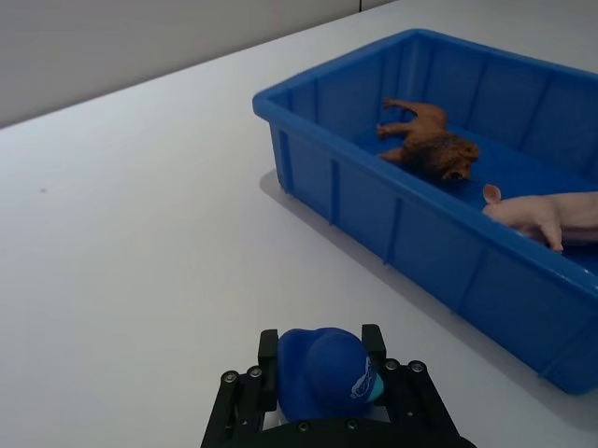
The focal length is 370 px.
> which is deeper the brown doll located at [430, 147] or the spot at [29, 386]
The brown doll located at [430, 147].
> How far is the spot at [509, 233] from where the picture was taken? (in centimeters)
14.1 cm.
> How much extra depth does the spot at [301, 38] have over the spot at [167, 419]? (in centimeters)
34.1 cm.
